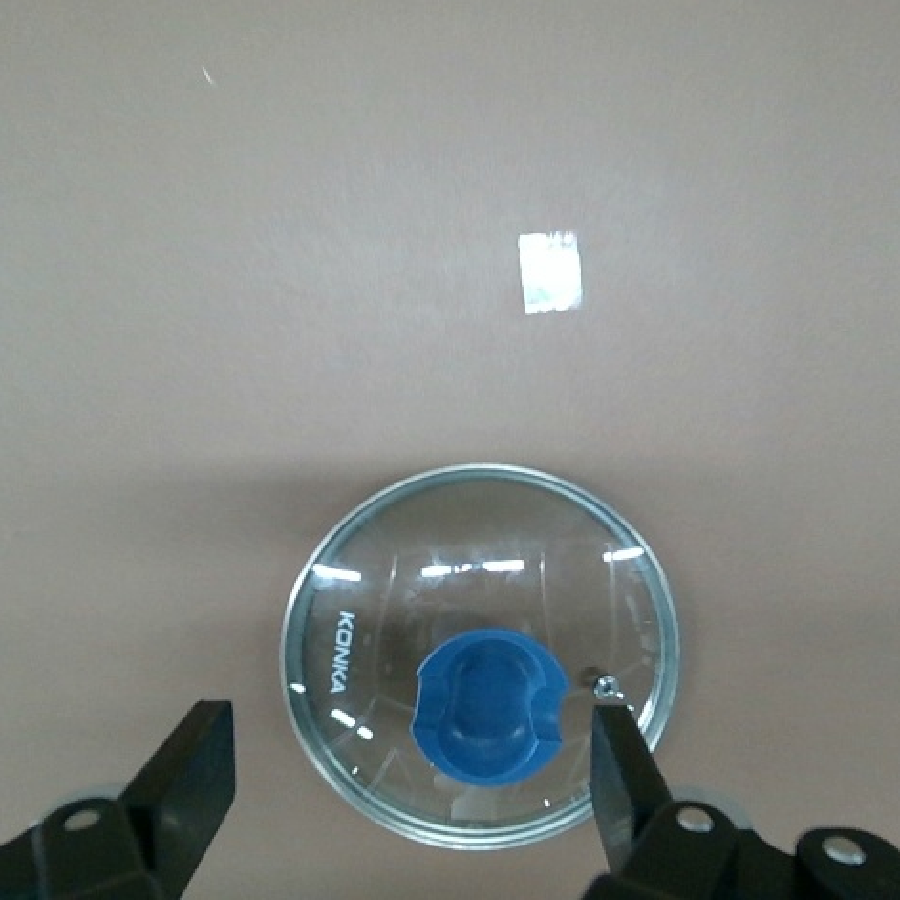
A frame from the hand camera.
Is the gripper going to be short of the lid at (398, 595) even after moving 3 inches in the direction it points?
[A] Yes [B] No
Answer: A
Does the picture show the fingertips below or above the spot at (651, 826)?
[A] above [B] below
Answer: A
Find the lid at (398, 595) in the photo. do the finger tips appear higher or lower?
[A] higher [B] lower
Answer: B
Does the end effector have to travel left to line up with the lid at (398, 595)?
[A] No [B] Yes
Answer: B
